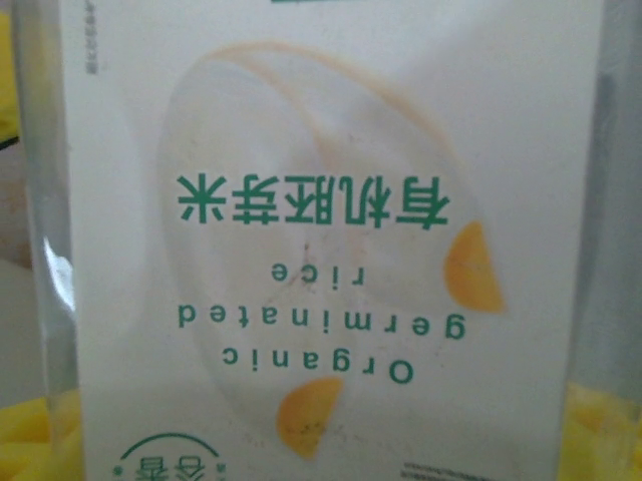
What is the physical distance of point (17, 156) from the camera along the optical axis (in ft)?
1.814

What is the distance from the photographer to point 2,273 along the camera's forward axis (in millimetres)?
407

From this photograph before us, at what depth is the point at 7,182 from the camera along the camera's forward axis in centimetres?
55.1

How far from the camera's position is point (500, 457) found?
58mm

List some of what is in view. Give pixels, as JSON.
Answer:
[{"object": "label", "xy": [321, 241]}]

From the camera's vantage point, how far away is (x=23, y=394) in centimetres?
37.6
